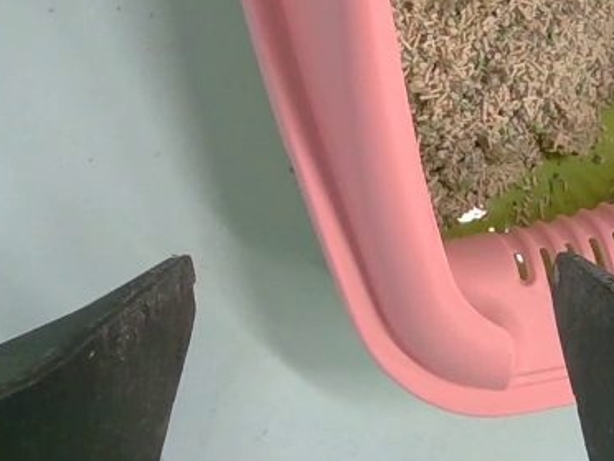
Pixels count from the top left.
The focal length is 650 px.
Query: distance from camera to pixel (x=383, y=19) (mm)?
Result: 202
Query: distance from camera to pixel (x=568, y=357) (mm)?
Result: 132
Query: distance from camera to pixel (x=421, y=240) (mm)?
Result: 227
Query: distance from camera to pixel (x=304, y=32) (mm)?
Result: 230
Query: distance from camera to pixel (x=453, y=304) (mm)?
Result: 234
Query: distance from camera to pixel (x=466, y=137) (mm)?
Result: 323
